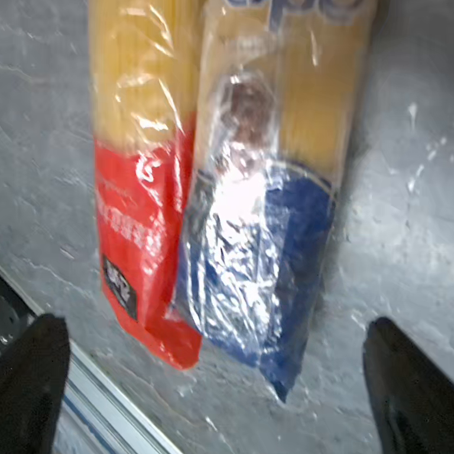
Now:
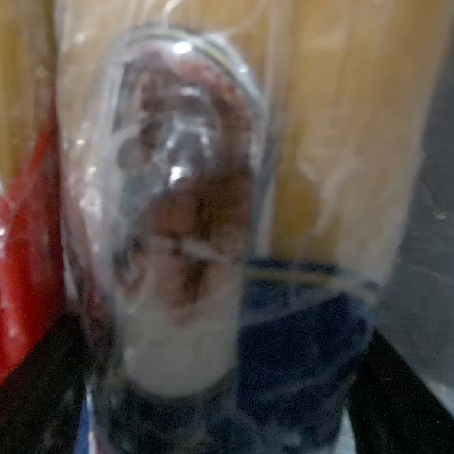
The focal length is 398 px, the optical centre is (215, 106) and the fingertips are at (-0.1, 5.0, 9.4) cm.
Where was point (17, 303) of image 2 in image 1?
[181, 180]
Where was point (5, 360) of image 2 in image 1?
[174, 205]
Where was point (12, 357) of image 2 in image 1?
[177, 205]
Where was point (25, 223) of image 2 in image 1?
[187, 142]
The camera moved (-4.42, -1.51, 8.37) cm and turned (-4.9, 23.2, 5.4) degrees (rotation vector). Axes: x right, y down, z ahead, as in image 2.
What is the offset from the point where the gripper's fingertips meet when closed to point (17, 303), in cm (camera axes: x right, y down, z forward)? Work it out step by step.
In image 1: (181, 180)
Lens distortion: small
With the camera's turn undone = (181, 180) rotated by (4.9, -23.2, -5.4) degrees = (11, 163)
Parallax in y = 163 − 303 = -140 px
Pixels from centre = 163 − 106 = 57 px
Depth = (focal length × move down − pixels from centre × move ahead) ÷ parallax = (398 × (-1.51) − 57 × 8.37) ÷ (-140) = (-600.98 − 477.09) ÷ (-140) = -1078.07 ÷ (-140) = 7.7 cm
Right of the camera ≈ -3.8 cm
Down from the camera ≈ 3.6 cm
From the fingertips = (right, down, depth) − fingertips = (-3.8, 3.6, 7.7) − (-0.1, 5.0, 9.4) = (-3.7, -1.4, -1.7) cm
Between the fingers? no
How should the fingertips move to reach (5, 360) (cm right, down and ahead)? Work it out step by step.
In image 1: (174, 205)
Lens distortion: small
With the camera's turn undone = (174, 205) rotated by (4.9, -23.2, -5.4) degrees = (6, 192)
Parallax in y = 192 − 360 = -168 px
Pixels from centre = 192 − 106 = 86 px
Depth = (focal length × move down − pixels from centre × move ahead) ÷ parallax = (398 × (-1.51) − 86 × 8.37) ÷ (-168) = (-600.98 − 719.82) ÷ (-168) = -1320.8 ÷ (-168) = 7.9 cm
Right of the camera ≈ -4.1 cm
Down from the camera ≈ 4.7 cm
From the fingertips = (right, down, depth) − fingertips = (-4.1, 4.7, 7.9) − (-0.1, 5.0, 9.4) = (-4.0, -0.3, -1.5) cm
Between the fingers? maybe
